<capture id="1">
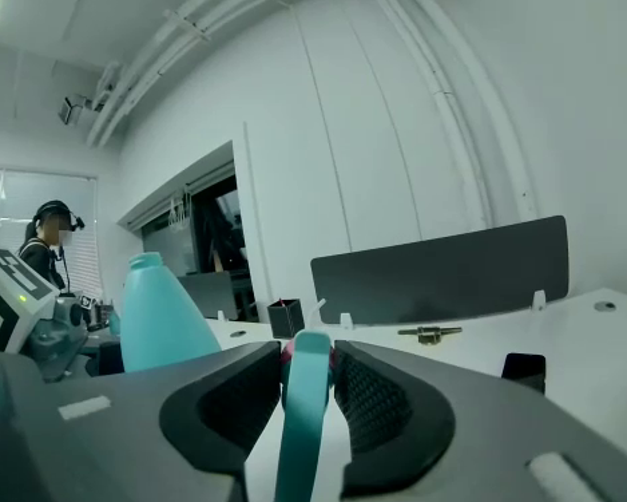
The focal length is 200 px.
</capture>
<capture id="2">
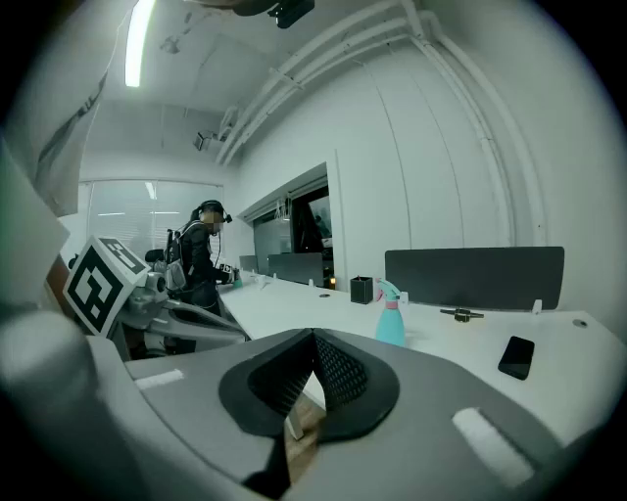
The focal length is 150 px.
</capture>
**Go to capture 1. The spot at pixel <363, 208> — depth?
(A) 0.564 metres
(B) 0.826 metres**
(B) 0.826 metres

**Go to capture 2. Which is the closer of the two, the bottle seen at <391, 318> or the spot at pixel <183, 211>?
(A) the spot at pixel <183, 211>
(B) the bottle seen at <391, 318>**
(B) the bottle seen at <391, 318>

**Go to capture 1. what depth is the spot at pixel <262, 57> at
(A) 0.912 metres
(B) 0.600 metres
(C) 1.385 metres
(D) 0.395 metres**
(A) 0.912 metres

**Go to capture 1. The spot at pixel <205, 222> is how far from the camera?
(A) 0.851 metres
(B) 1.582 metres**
(B) 1.582 metres

